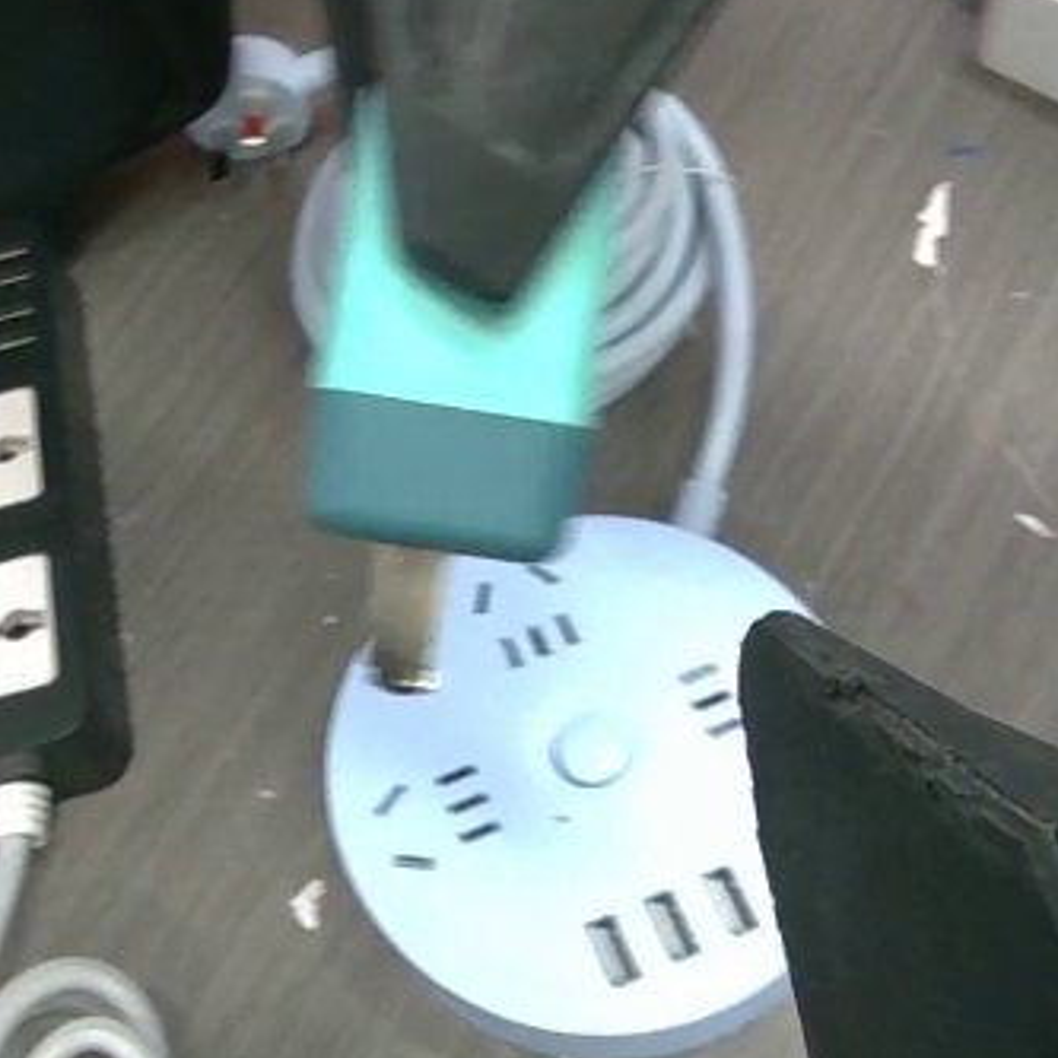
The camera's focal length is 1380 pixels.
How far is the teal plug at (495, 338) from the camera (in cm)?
12.8
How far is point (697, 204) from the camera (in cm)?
34.1
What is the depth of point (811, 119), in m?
0.384
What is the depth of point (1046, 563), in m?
0.307
